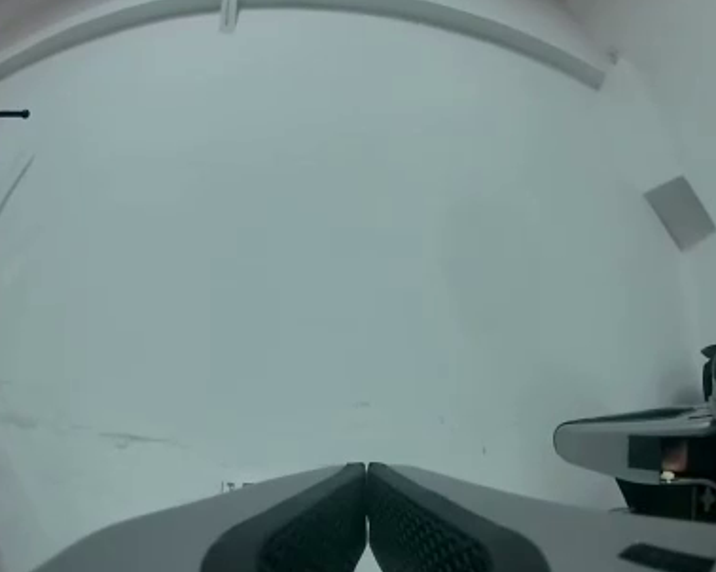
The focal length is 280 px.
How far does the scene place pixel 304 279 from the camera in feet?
1.477

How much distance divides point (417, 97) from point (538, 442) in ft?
2.523

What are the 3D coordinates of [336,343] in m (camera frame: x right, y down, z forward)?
(-0.033, 0.088, 0.428)

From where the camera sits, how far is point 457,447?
0.405 metres

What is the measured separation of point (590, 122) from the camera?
28.60 inches

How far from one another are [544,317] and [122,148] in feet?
3.002

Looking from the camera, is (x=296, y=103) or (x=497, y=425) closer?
(x=497, y=425)

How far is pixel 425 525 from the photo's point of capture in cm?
6.0

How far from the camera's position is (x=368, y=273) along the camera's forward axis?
468 mm

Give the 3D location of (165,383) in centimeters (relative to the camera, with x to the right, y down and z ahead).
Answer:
(-29.5, 14.2, 37.5)

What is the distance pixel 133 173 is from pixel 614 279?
3.517 feet

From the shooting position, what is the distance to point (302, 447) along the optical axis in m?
0.376

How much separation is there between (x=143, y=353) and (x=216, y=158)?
0.367 m

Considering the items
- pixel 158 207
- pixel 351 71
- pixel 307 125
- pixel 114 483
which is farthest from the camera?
pixel 351 71

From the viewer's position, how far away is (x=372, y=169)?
1.729 feet

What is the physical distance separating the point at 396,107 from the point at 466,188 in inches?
9.50

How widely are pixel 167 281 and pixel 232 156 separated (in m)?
0.256

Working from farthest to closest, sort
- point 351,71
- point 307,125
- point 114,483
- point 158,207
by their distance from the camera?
point 351,71 → point 307,125 → point 158,207 → point 114,483

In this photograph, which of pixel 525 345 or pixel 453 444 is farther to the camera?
pixel 525 345

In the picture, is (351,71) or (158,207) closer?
(158,207)

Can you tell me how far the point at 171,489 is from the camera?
0.327 meters

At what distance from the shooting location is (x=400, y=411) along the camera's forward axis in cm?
41.1

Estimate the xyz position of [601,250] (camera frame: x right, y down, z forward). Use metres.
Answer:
(0.586, -0.100, 0.572)
